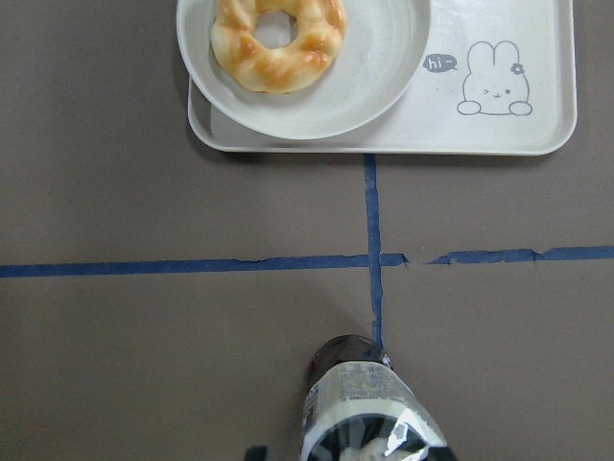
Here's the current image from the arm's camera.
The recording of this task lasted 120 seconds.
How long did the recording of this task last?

120 seconds

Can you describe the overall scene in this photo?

A ring-shaped baked item sits on a round dish, which rests partly on a tray with a cartoon drawing. Strips of tape cross the plain surface below, and a shiny cylindrical object is visible near the bottom edge.

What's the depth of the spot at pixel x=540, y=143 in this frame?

35.8 cm.

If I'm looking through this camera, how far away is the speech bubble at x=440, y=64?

36.7 cm.

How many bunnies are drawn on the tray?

One bunny

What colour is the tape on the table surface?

The tape is blue.

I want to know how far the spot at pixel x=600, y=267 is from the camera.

35.1 cm.

